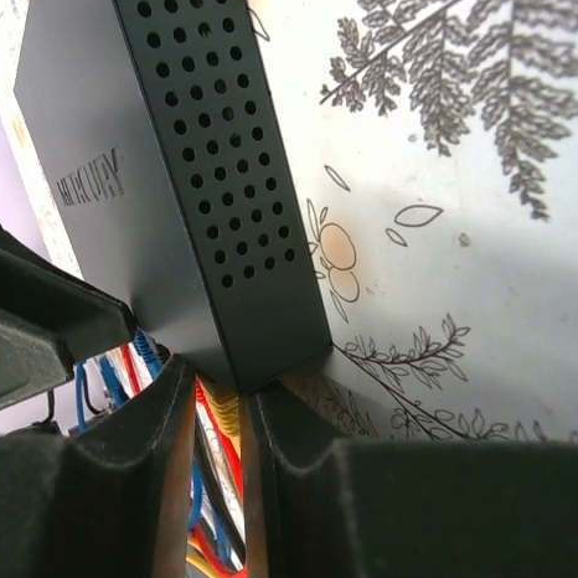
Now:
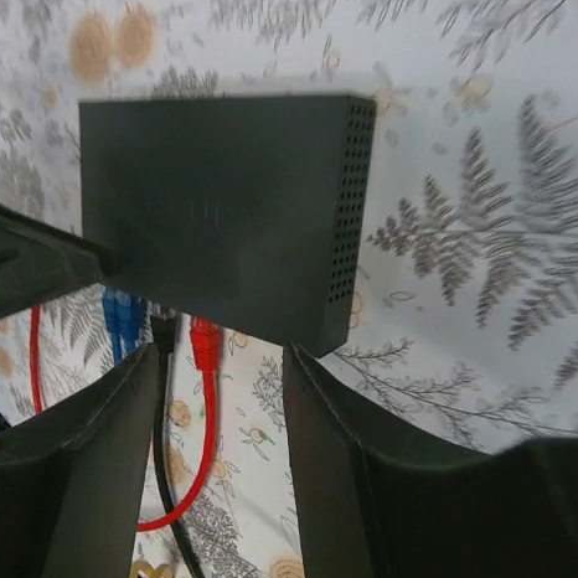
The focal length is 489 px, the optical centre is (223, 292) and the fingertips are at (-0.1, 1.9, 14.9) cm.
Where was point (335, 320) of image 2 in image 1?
[261, 313]
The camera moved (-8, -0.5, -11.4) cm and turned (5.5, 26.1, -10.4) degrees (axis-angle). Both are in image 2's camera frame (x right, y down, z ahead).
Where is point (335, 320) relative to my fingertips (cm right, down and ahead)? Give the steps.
In image 1: (261, 313)
Lens distortion: small
With the camera's turn undone = (261, 313) rotated by (-5.5, -26.1, 10.4) degrees = (20, 350)
Parallax in x = 20 - 335 = -315 px
Pixels from centre = 20 - 223 = -203 px
Depth = (focal length * move right - pixels from centre * move ahead) / parallax = (489 * (-8) - (-203) * (-11.4)) / (-315) = (-3912 - 2314.2) / (-315) = -6226.2 / (-315) = 19.8 cm
Right of the camera = (x - centre x) * depth / focal length = (335 - 223) * 19.8 / 489 = 4.5 cm
Down from the camera = (y - centre y) * depth / focal length = (320 - 292) * 19.8 / 489 = 1.1 cm
From the fingertips = (right, down, depth) - fingertips = (4.5, 1.1, 19.8) - (-0.1, 1.9, 14.9) = (4.6, -0.8, 4.9) cm
Between the fingers? no
